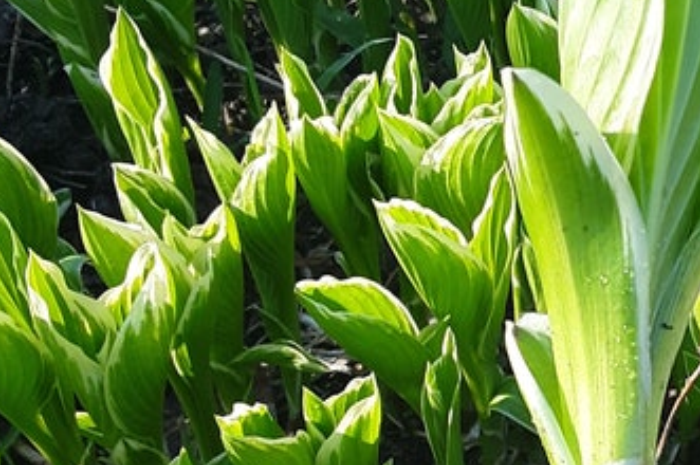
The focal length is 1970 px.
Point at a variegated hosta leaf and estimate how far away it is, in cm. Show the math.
Pixel: (586, 269)
Opposite edges: (540, 75), (624, 455)
Apparent size = √((624 - 540)² + (455 - 75)²) = 389 px
Real size ≈ 6.8 cm
Distance from the camera = focal length · real size / apparent size = 1970 · 6.8 / 389 = 34.4 cm
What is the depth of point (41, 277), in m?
0.44
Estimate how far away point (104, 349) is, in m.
0.44
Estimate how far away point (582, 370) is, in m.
0.35
